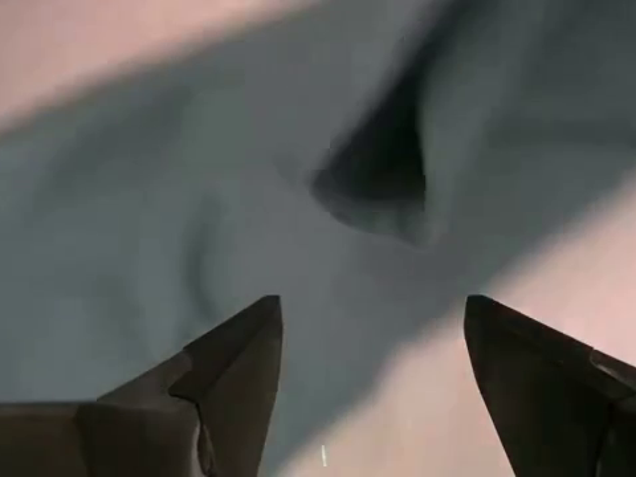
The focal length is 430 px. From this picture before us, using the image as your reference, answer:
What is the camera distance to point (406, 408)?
0.227 meters

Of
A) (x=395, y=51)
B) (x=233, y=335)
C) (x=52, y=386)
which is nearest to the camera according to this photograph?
(x=233, y=335)

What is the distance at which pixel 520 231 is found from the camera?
0.793 feet

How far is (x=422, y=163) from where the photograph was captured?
0.252 m

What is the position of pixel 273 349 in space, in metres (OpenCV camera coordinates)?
(-0.010, 0.024, 0.095)

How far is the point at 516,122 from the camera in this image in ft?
0.829

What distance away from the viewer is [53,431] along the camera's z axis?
0.118ft

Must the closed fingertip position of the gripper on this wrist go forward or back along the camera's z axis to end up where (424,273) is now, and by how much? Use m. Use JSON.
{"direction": "forward", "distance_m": 0.126}

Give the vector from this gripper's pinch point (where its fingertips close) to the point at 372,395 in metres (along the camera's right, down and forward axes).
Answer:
(0.016, 0.064, 0.120)

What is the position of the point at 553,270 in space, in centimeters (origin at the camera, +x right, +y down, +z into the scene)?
(13.9, 1.9, 24.6)

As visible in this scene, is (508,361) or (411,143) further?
(411,143)

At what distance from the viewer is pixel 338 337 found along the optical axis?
0.735ft

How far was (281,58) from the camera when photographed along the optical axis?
0.908 ft

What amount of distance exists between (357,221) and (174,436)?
0.639ft

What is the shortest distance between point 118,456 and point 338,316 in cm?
18.9

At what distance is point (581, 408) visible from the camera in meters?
0.061

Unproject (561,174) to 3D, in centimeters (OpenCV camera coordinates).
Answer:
(14.1, -3.7, 24.2)

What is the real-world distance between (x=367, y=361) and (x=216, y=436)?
169 millimetres

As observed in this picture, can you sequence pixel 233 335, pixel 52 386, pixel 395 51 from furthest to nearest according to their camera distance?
1. pixel 395 51
2. pixel 52 386
3. pixel 233 335

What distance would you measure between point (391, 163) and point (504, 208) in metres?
0.070

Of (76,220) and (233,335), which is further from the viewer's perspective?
(76,220)

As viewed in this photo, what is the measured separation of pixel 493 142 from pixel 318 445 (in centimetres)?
19.7

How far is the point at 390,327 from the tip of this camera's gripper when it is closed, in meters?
0.125

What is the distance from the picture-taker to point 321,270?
9.08 inches

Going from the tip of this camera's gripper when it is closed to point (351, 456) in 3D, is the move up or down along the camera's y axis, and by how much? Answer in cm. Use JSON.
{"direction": "down", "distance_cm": 9.4}

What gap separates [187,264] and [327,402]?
10.3cm
